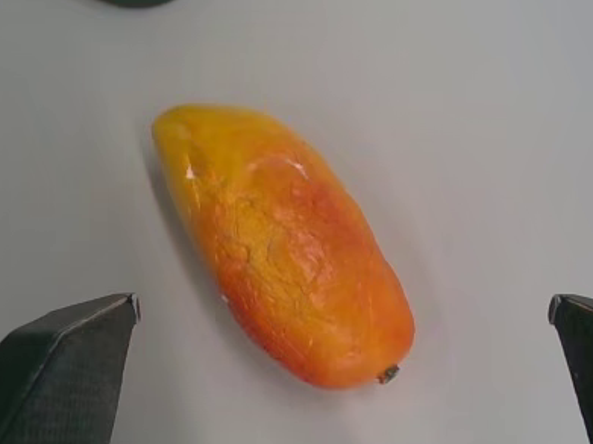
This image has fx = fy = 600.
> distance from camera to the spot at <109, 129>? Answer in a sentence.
The estimated depth of the spot at <109, 129> from the camera is 0.238 meters.
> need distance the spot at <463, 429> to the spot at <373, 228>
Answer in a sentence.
From the spot at <463, 429> to the spot at <373, 228> it is 0.077 meters.
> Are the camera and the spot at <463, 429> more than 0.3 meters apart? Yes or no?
No
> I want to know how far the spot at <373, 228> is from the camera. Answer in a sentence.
The camera depth at the spot at <373, 228> is 0.221 meters.
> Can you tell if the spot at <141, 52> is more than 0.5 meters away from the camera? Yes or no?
No
